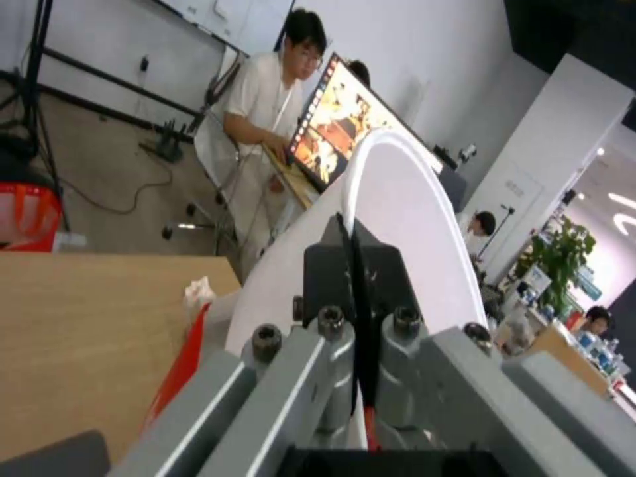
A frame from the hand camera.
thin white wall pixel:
[397, 218]
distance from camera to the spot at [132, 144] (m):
2.56
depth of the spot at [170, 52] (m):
2.62
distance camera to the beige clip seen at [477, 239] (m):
No beige clip in view.
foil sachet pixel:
Can't see any foil sachet.
